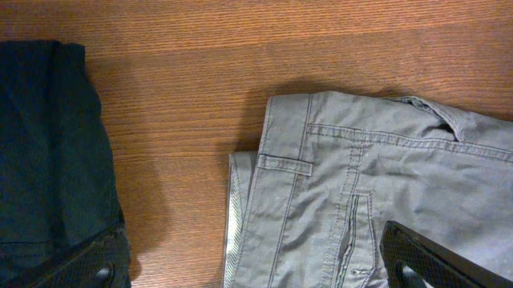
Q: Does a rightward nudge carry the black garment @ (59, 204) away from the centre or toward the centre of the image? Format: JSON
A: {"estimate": "toward the centre"}
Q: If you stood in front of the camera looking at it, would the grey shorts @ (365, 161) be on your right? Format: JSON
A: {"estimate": "no"}
